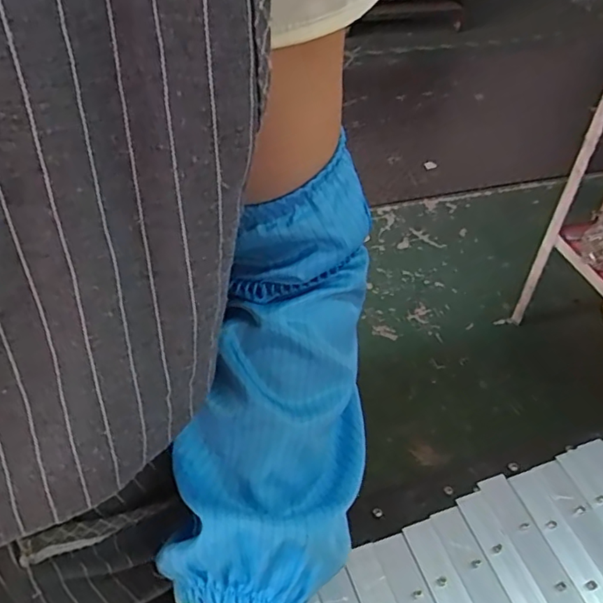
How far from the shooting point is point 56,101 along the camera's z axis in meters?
0.14

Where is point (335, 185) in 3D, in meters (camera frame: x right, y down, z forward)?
(0.018, -0.060, 0.295)

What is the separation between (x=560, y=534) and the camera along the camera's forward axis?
1.340 feet

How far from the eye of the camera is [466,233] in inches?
84.30

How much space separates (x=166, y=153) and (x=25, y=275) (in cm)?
5.3

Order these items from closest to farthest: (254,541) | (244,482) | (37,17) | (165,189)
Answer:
1. (37,17)
2. (165,189)
3. (254,541)
4. (244,482)

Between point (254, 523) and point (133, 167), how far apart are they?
173 millimetres

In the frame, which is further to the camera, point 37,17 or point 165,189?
point 165,189

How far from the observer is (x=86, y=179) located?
0.494 ft

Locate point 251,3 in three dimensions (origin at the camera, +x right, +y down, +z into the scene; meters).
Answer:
(-0.012, -0.072, 0.140)

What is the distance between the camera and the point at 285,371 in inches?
12.26

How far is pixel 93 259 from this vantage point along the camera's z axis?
162 mm

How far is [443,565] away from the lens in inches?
15.42

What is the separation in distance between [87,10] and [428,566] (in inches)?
15.37

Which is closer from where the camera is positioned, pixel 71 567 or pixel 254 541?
pixel 254 541

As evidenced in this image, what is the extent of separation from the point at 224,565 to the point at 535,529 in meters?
0.27

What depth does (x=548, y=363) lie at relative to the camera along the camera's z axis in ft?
5.11

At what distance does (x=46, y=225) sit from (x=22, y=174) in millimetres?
15

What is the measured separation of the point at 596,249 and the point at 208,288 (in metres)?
1.40

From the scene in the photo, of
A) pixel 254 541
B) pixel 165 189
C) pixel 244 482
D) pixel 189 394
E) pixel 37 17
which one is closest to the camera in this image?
pixel 37 17

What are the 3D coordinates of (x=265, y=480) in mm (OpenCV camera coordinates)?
(-19, 94, 290)

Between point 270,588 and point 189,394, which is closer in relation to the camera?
point 189,394

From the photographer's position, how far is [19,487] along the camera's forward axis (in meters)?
0.20
